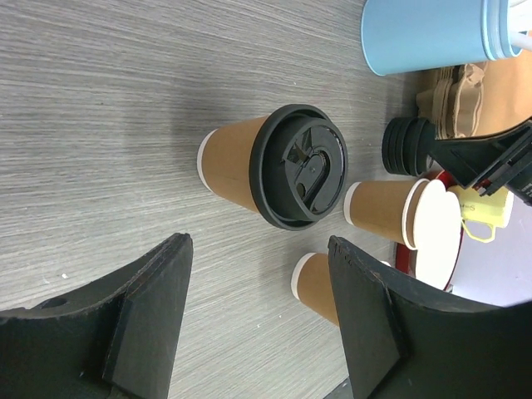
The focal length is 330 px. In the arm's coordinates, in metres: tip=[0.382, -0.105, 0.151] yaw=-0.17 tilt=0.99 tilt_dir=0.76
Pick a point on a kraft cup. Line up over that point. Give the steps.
Kraft cup: pixel (377, 207)
Going straight down, the gripper lands at: (139, 206)
Gap right in the image ≈ 0.271 m
Gap up in the image ≈ -0.024 m
Image right, in the arm's axes = (cos(yaw), sin(yaw)) = (cos(-0.17), sin(-0.17)) = (0.986, -0.169)
Image up, in the arm's axes = (-sin(yaw), cos(yaw)) = (0.169, 0.986)
Move = gap right * image right + gap up * image up = 0.271 * (0.986, -0.169) + (-0.024) * (0.169, 0.986) = (0.263, -0.069) m
Target = tip + move = (0.382, -0.105) + (0.263, -0.069) = (0.645, -0.174) m
Length of the move = sqrt(0.263^2 + (-0.069)^2) = 0.272 m
Lined up before moving (within 0.02 m)? 0.272 >= 0.02, so no
